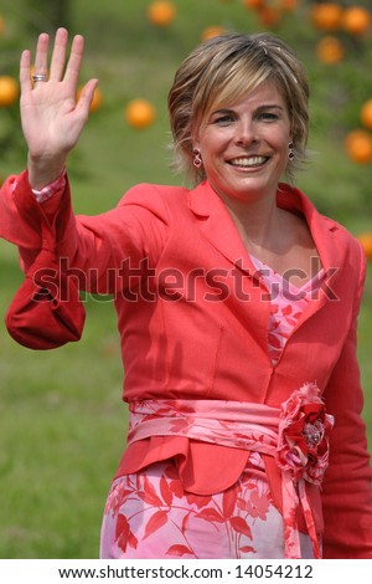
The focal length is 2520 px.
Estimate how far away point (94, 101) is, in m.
17.016
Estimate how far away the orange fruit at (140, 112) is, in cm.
1812.5
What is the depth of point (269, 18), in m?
21.734
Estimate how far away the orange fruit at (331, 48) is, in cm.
2053.9
